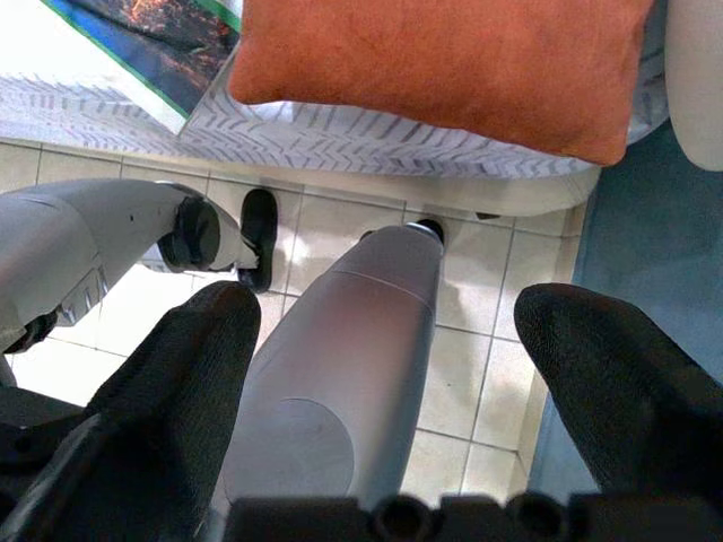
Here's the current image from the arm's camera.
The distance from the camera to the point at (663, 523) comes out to 5 centimeters.
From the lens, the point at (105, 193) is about 37 centimeters away.
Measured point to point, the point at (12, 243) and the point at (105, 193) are 12 centimeters apart.
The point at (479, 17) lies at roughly 22 centimeters from the camera.
